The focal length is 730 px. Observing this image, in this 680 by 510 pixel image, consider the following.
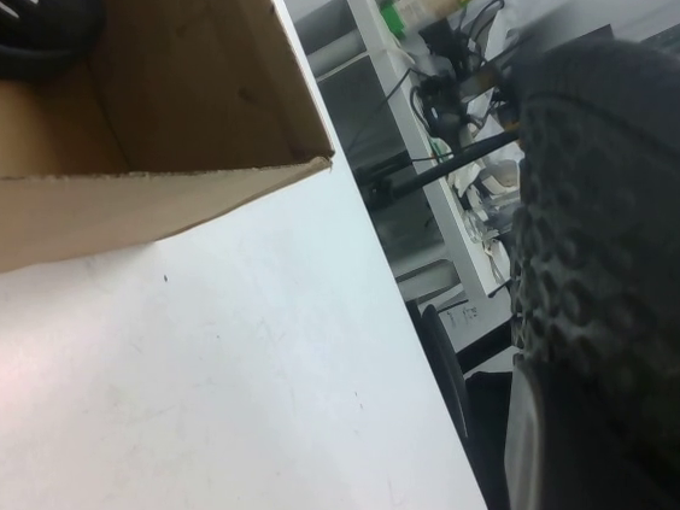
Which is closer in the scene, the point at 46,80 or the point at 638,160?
the point at 638,160

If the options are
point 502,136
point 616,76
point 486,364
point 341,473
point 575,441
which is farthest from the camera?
point 486,364

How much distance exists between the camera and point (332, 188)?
0.748 m

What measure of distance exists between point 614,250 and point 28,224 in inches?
7.86

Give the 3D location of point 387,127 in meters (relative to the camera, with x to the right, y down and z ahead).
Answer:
(0.087, -0.235, 1.344)

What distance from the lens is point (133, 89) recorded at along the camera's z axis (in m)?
0.428

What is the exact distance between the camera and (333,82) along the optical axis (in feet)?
4.463

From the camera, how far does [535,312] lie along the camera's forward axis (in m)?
0.129

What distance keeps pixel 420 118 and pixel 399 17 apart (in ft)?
0.667

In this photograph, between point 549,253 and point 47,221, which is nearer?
point 549,253

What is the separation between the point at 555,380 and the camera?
0.100 metres

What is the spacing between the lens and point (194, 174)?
26.3cm

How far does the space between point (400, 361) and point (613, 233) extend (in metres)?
0.642

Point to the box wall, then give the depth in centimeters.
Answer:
(145, 187), 25.3 centimeters

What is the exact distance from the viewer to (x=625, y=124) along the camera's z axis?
99mm

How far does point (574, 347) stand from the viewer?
0.115 meters

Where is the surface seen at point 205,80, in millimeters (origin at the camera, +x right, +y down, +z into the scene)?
(-75, -98, 411)

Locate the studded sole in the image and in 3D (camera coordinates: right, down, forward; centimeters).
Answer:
[626, 234], at (3.9, -0.3, 9.9)

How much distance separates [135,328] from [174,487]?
86mm
